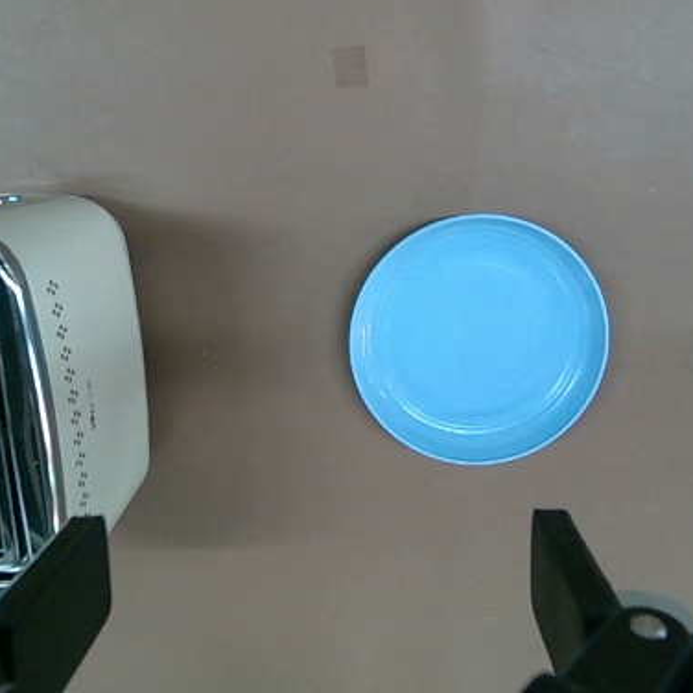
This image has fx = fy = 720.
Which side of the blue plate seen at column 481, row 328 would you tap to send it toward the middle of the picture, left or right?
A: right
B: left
A: right
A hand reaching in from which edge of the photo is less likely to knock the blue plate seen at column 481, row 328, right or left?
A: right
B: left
B: left
